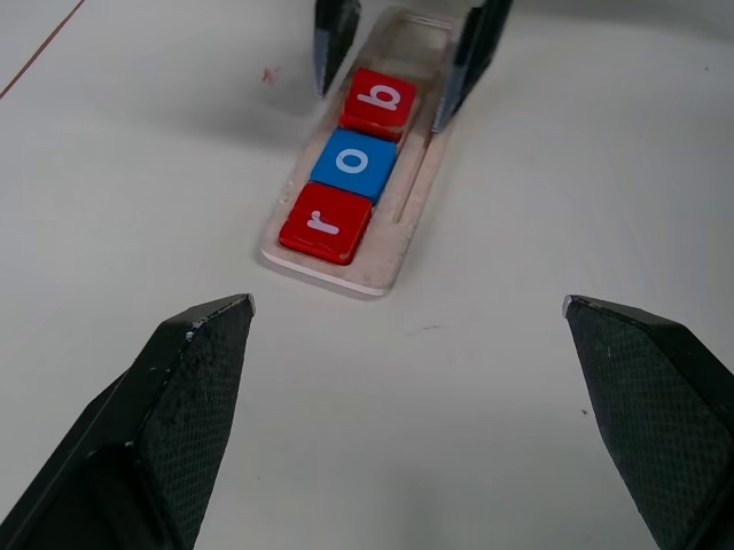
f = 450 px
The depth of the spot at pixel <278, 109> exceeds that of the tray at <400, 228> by 1.2 in.
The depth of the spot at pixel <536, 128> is 8.3 in.
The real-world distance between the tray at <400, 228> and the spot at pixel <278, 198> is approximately 2.1 in.
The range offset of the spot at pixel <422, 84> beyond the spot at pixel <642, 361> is 5.8 in.
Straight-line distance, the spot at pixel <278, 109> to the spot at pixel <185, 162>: 2.0 in.
